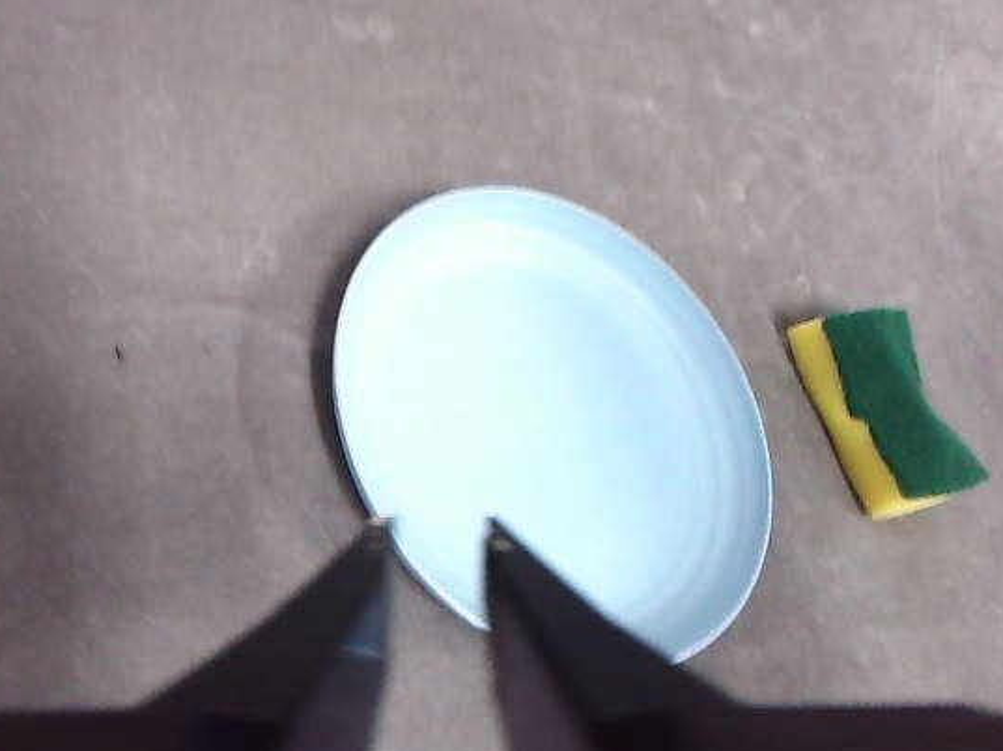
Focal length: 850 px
In the real world, the longest dimension of the sponge located at (x=903, y=458) is about 9.7 centimetres.
The plate located at (x=533, y=378) sits 35.4 centimetres from the camera.
